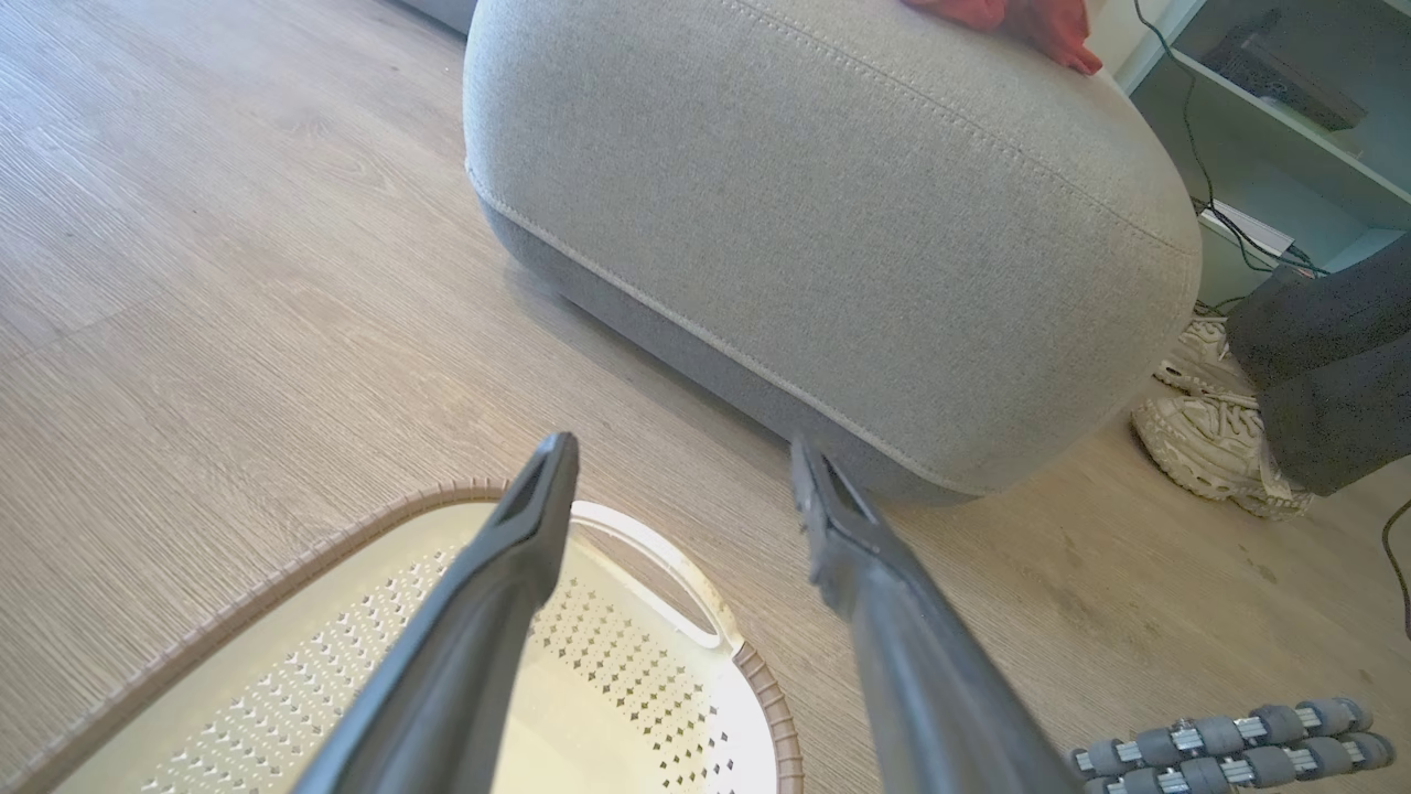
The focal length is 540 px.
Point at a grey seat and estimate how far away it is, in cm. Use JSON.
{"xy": [827, 222], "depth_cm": 35.5}
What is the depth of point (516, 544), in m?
0.077
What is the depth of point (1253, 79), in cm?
106.8
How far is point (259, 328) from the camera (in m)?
0.455
